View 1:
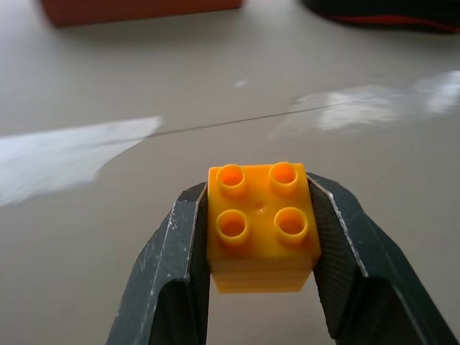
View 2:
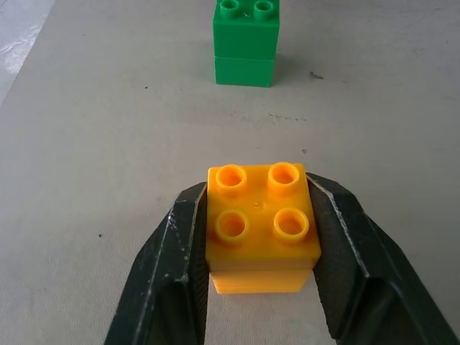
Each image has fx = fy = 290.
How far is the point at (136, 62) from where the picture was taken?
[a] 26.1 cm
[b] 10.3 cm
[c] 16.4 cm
[c]
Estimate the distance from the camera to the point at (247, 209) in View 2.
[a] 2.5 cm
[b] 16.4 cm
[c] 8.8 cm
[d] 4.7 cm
[c]
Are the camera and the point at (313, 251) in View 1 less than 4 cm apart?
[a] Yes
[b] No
[b]
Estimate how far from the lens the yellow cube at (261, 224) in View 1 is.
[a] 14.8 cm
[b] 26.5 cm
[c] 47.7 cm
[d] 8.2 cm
[d]
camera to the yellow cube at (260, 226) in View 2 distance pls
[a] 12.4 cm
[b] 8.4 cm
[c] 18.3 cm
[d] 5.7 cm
[b]
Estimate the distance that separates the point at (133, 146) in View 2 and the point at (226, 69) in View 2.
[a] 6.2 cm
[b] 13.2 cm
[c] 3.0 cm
[a]
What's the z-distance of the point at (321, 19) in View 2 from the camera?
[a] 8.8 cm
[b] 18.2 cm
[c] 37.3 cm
[b]
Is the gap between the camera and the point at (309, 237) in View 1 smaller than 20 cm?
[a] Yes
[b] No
[a]
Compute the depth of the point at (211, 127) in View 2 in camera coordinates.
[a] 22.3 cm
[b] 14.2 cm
[b]
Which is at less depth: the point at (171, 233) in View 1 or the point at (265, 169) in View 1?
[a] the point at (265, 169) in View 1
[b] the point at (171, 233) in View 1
[b]
